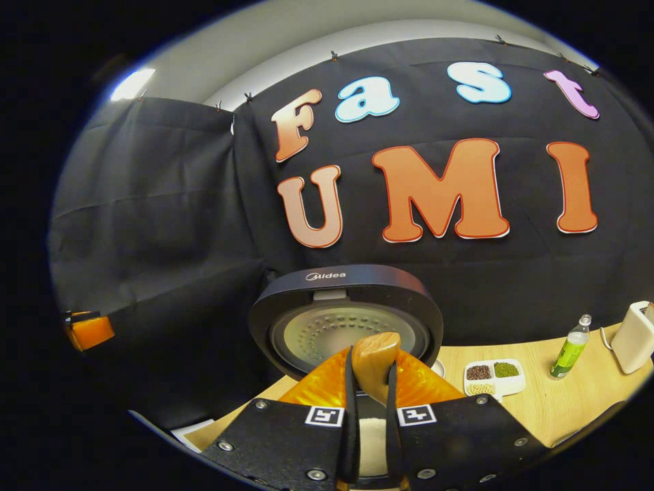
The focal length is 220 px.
Q: Which is further into the scene, the point at (503, 121) or the white tray at (494, 378)?
A: the point at (503, 121)
Q: please estimate depth for the point at (261, 141)
A: around 90.9 cm
Q: What is the depth value of the wooden spoon at (376, 351)?
A: around 10.4 cm
Q: the depth at the point at (266, 160)?
A: around 91.7 cm
